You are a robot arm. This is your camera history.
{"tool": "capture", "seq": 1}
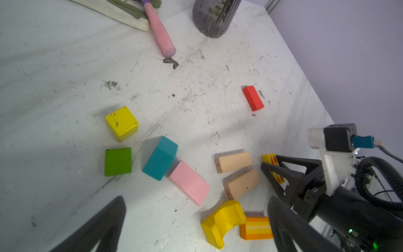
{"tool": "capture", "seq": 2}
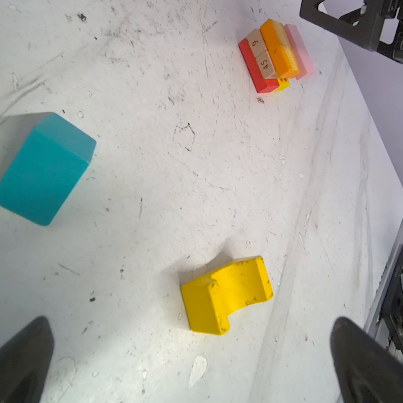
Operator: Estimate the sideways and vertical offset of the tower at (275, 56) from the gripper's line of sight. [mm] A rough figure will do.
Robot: Right: 90 millimeters / up: 61 millimeters.
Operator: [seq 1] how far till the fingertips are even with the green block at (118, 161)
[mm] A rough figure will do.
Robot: About 79 millimeters.
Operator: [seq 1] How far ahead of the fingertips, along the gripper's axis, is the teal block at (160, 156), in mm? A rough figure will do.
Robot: About 94 millimeters.
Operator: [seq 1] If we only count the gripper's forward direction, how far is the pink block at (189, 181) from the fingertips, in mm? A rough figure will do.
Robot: About 88 millimeters.
